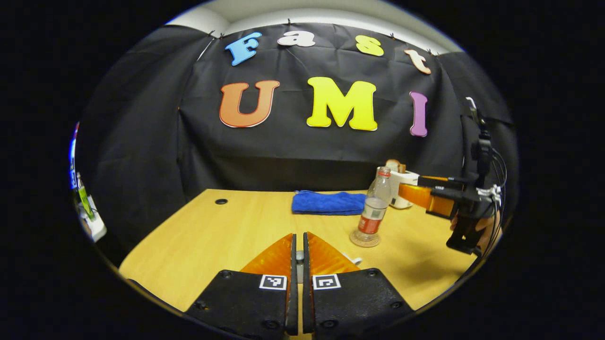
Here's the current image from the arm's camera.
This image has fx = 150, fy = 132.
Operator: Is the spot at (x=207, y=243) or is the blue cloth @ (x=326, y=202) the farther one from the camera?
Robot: the blue cloth @ (x=326, y=202)
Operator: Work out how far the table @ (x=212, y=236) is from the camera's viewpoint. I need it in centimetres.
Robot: I'd say 30.6 cm.
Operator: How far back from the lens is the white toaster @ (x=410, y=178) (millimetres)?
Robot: I'd say 464 mm.
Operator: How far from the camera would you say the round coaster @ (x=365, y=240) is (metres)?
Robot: 0.322 m from the camera.
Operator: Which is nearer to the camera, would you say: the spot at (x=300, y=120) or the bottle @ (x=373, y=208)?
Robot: the bottle @ (x=373, y=208)
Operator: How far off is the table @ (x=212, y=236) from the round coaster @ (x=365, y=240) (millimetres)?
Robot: Roughly 394 mm in a straight line.
